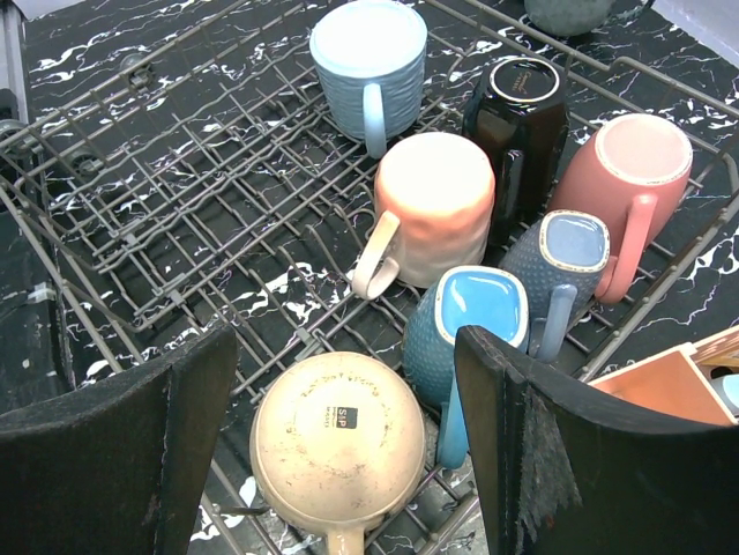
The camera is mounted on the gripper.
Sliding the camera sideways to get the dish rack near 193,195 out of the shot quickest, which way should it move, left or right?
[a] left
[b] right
b
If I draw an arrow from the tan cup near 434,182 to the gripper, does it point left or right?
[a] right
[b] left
b
